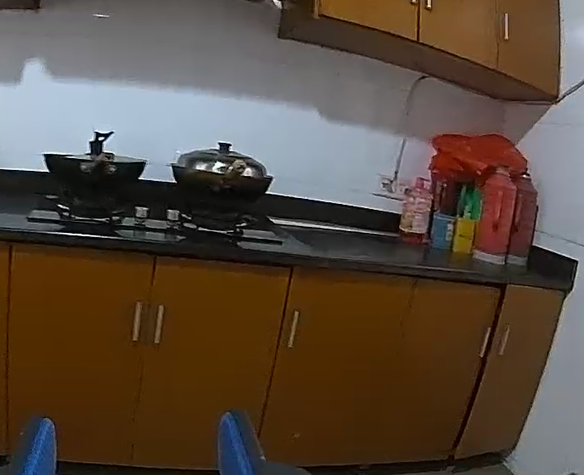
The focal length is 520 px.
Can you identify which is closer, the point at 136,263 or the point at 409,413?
the point at 136,263

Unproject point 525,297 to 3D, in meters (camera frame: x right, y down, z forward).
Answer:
(0.845, 0.183, 1.724)

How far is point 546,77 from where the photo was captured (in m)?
1.872

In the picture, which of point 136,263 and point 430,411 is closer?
point 136,263

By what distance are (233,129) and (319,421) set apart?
1.037 m

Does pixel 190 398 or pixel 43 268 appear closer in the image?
pixel 43 268

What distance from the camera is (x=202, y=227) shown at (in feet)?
4.870

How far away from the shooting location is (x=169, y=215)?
1476 millimetres

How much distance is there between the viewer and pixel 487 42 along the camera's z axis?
5.750ft

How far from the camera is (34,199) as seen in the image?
1.537 metres

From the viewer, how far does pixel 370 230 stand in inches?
81.65

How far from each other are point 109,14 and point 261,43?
0.552 metres

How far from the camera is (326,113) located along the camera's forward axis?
6.439 feet

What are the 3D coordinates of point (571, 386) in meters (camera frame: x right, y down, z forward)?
(1.083, 0.493, 1.704)

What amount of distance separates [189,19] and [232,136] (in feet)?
1.479

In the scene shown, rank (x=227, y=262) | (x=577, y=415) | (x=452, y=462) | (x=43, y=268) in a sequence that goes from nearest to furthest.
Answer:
(x=43, y=268) < (x=227, y=262) < (x=577, y=415) < (x=452, y=462)

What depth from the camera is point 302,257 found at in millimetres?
1419

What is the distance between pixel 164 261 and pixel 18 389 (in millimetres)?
539

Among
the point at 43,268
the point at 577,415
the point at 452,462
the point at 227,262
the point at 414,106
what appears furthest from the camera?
the point at 414,106

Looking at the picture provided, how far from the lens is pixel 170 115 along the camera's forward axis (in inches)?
69.76

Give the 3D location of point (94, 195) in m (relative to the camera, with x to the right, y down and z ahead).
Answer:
(-0.557, -0.126, 1.418)

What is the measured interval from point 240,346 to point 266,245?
281mm

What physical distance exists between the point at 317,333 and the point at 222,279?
0.326 meters
